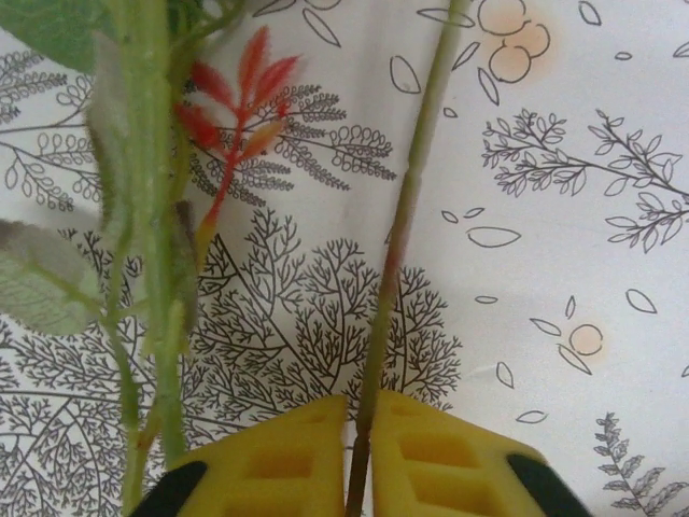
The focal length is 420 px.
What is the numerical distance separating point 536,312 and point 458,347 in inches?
0.75

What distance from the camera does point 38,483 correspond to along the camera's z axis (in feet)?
0.347

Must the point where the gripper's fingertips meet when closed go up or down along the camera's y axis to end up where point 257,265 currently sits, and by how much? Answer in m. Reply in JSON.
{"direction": "up", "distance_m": 0.033}

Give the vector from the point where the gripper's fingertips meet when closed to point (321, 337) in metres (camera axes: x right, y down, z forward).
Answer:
(-0.008, -0.016, 0.003)

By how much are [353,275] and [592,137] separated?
0.058 meters

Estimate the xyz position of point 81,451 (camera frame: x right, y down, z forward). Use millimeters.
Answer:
(-67, 48, 104)

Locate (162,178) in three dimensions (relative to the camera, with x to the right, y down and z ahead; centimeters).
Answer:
(-3.6, -1.6, 8.1)

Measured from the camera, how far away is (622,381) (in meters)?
0.095

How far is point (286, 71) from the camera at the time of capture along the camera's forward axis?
0.290ft

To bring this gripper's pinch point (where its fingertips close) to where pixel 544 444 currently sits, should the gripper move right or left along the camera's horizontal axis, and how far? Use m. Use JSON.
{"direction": "right", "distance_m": 0.044}

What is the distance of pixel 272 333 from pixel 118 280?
3.8 cm

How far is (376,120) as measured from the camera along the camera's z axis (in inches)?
3.50

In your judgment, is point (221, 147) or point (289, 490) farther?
point (221, 147)

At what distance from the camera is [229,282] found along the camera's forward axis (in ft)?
0.313

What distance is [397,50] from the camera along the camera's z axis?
0.087 metres

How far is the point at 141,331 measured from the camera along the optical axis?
9.8cm

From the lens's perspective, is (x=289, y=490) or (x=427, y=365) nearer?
(x=289, y=490)

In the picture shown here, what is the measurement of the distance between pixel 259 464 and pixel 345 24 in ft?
0.281

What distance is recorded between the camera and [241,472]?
0.062m

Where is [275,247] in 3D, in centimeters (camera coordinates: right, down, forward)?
(-1.6, -0.3, 9.4)

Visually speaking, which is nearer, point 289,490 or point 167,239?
point 289,490

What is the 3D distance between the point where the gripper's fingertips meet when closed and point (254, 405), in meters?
0.025

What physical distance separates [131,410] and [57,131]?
0.220 feet

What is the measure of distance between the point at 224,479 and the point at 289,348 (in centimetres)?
3.9

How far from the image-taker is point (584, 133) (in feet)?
0.286
